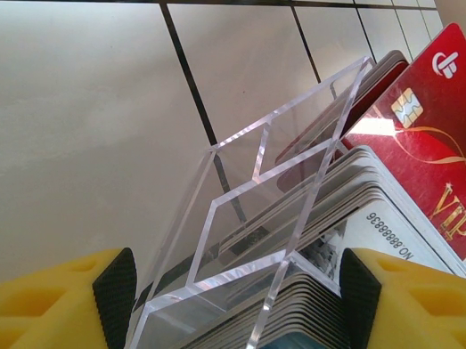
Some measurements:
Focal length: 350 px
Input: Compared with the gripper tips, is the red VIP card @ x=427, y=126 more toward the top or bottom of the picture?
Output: top
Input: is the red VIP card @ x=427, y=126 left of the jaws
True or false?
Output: false
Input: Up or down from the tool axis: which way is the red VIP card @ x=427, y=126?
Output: up
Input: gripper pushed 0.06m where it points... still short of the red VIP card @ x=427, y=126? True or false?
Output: false
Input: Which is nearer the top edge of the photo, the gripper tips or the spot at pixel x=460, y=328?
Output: the gripper tips
